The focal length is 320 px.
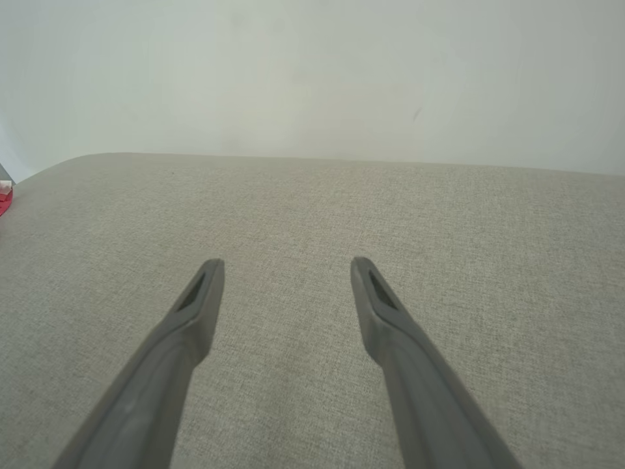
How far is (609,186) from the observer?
24.7cm

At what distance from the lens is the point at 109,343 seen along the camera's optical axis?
0.181 metres

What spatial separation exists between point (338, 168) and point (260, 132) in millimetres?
253

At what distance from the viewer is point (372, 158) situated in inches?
19.16

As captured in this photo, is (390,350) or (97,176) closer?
(390,350)

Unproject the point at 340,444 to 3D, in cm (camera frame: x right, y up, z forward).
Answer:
(1.1, -8.5, 13.0)

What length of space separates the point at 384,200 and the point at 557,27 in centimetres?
27.1

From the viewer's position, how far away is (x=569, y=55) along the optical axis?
331 mm

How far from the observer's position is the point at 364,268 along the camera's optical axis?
0.099m

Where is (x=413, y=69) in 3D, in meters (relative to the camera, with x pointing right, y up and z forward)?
(0.124, 0.202, 0.394)

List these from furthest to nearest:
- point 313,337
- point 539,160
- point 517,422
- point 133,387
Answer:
point 539,160 → point 313,337 → point 517,422 → point 133,387

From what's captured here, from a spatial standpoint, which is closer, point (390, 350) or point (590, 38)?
point (390, 350)

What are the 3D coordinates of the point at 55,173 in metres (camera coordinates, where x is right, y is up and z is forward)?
(-0.379, 0.090, 0.448)

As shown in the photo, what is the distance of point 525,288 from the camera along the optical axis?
0.174 metres

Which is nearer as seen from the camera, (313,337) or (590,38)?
(313,337)

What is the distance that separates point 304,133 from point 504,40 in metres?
0.276

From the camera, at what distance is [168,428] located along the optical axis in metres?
0.063

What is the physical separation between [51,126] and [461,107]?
88.9cm

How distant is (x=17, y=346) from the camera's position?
190mm

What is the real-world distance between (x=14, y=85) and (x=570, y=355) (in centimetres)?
106.4

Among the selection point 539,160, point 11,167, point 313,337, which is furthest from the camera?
point 11,167

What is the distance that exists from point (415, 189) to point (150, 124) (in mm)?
557

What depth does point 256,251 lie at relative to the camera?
224 mm
